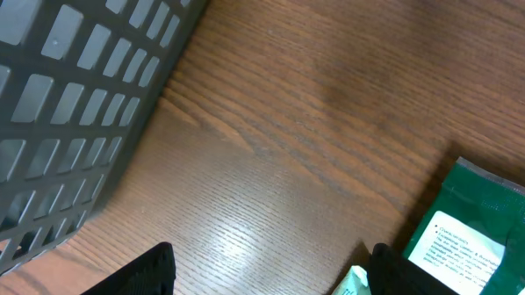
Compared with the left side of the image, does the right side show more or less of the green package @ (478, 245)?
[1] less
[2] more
2
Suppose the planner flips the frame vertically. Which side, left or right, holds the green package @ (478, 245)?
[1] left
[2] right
2
